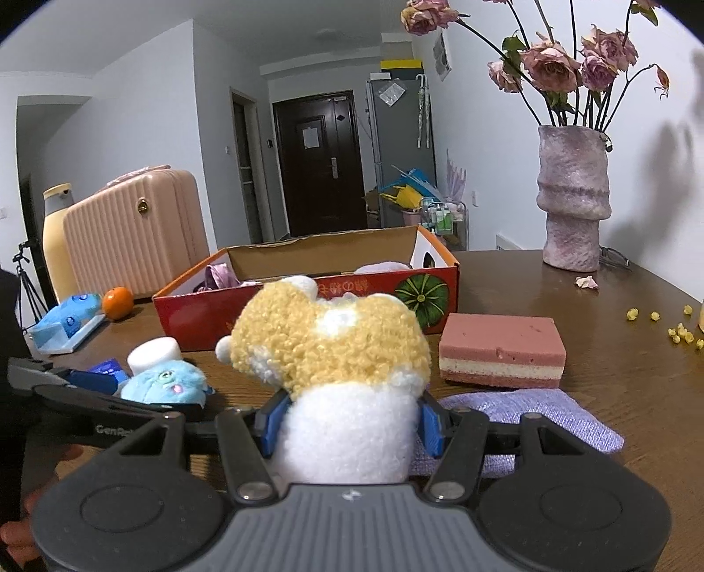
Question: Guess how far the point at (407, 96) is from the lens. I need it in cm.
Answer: The camera sees the point at (407, 96) at a depth of 244.6 centimeters.

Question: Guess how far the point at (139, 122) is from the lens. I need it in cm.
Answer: The camera sees the point at (139, 122) at a depth of 215.0 centimeters.

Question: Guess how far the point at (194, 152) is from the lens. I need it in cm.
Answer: The camera sees the point at (194, 152) at a depth of 232.4 centimeters.

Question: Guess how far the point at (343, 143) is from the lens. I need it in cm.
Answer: The camera sees the point at (343, 143) at a depth of 424.0 centimeters.

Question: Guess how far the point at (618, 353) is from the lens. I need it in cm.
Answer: The camera sees the point at (618, 353) at a depth of 24.5 centimeters.

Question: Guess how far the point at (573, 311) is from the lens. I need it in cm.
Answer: The camera sees the point at (573, 311) at a depth of 33.6 centimeters.

